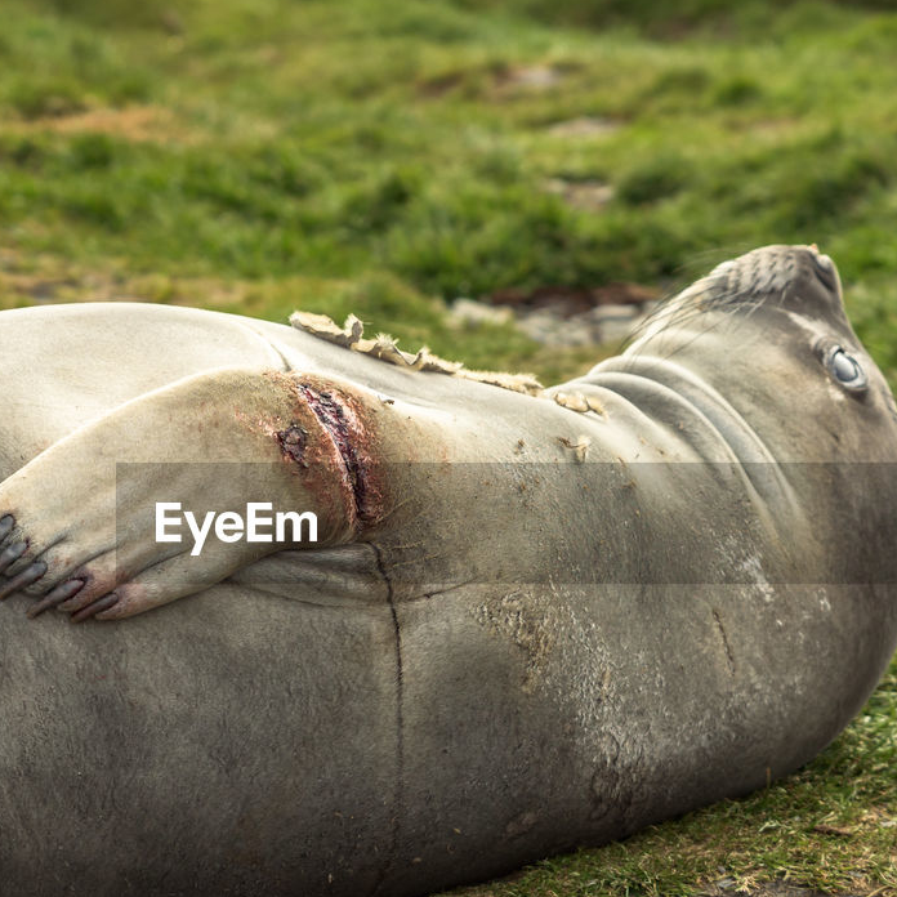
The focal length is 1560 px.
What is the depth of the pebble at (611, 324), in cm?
717.2
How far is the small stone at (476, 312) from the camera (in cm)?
709.0
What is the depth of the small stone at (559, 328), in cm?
700.8
